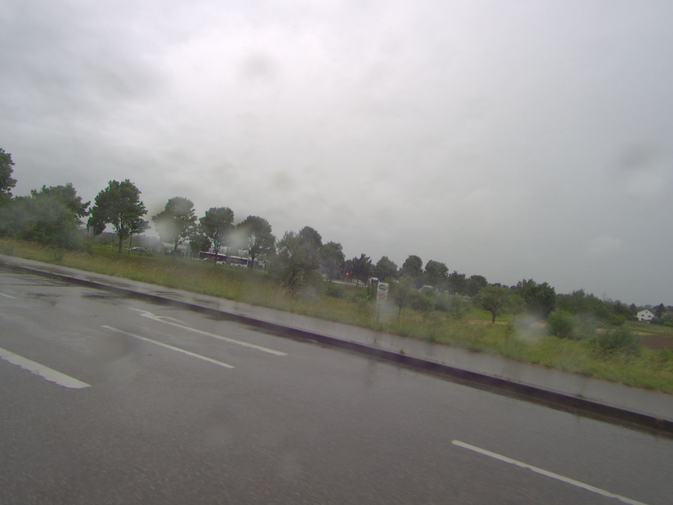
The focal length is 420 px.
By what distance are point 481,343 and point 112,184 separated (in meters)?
59.8

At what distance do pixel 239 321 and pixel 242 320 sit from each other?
0.26 feet

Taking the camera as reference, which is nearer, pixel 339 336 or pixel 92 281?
pixel 339 336

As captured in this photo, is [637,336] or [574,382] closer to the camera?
[574,382]

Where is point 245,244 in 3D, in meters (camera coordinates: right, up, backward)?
(-17.04, 1.45, -77.91)

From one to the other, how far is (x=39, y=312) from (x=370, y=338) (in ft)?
21.0

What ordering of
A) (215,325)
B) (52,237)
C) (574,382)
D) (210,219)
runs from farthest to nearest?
(210,219) → (52,237) → (215,325) → (574,382)

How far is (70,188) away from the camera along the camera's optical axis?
50.9m

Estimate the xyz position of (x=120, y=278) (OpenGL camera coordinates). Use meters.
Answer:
(-7.88, -0.93, -15.11)

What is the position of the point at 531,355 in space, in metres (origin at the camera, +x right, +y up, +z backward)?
(4.46, -2.26, -9.42)

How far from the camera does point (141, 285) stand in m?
13.6

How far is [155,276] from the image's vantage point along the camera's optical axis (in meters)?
16.8

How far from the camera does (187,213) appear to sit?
64.4m

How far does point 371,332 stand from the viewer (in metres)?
10.3

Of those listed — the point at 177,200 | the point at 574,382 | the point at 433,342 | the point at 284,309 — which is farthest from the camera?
the point at 177,200

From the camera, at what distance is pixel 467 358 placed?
8.48 metres

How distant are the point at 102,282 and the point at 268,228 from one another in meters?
67.6

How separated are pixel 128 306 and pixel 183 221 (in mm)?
56787

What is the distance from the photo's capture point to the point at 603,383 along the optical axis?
7.76 m

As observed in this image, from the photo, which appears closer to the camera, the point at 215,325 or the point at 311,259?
the point at 215,325

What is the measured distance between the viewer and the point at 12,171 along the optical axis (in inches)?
1717

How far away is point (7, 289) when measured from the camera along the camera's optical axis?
9.81 m

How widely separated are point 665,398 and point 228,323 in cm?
856
